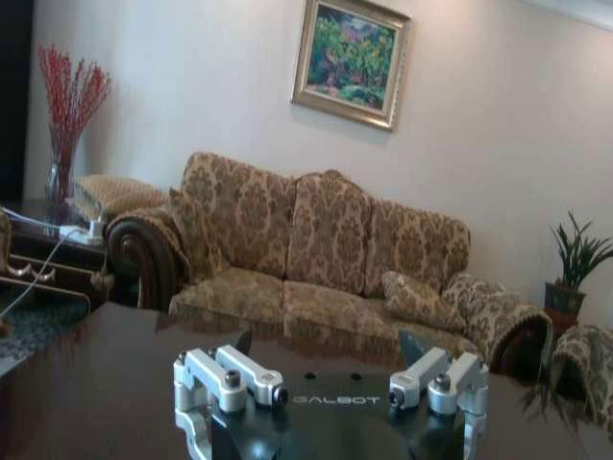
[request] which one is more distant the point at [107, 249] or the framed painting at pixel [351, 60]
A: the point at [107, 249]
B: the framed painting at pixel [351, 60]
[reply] B
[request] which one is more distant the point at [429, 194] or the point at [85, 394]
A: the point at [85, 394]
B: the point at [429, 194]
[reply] B
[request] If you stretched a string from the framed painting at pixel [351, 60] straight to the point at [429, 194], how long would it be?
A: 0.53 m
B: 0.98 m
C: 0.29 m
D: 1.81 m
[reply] B
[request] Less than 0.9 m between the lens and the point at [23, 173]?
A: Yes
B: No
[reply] B
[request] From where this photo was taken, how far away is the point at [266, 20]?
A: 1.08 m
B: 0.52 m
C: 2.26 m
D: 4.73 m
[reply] C
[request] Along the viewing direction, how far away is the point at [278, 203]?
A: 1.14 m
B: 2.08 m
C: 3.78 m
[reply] B
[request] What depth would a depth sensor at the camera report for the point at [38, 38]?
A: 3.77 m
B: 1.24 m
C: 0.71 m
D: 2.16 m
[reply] D
